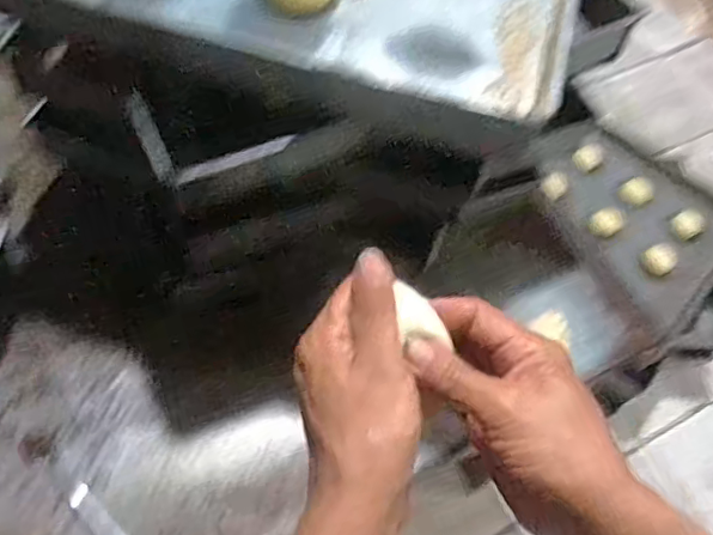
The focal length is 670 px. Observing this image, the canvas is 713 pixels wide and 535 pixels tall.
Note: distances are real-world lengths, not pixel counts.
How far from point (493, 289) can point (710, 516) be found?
99.6 cm

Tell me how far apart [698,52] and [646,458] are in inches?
50.09

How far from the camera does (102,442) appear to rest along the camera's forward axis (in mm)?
660

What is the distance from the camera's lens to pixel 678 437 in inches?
57.79

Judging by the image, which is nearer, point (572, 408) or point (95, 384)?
point (572, 408)

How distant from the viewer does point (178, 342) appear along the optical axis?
67.6 cm

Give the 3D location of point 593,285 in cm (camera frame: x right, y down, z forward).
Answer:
(50.9, 3.7, 146.0)

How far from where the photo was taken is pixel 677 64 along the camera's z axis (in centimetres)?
206.3

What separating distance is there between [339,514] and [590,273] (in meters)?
1.253

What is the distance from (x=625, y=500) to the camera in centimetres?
33.5

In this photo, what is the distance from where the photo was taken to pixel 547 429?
34.2 cm

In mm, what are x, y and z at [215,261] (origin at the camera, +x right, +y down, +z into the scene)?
(-143, -6, 679)

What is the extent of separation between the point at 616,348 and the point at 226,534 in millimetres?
1073

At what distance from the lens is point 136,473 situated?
2.138ft

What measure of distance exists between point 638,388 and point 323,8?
1.206m

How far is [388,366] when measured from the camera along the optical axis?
0.347m

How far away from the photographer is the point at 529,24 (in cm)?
57.2

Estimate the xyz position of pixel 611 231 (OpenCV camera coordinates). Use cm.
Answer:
(54.7, -7.8, 145.2)

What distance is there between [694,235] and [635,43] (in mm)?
901

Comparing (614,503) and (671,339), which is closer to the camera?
(614,503)

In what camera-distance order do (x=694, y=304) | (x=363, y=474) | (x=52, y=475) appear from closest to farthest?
(x=363, y=474), (x=52, y=475), (x=694, y=304)

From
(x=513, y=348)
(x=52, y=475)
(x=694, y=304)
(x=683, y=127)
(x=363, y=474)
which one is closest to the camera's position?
(x=363, y=474)

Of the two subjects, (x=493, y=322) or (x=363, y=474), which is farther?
(x=493, y=322)
